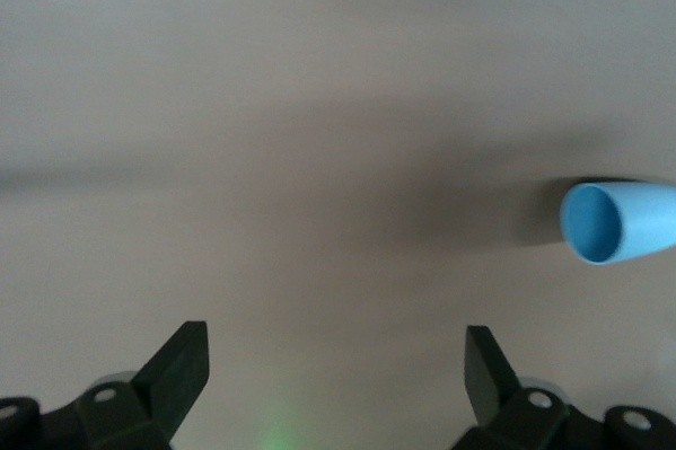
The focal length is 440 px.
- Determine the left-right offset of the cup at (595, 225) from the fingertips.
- right 24.2 cm
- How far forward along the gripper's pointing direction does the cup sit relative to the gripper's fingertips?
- 27.5 cm
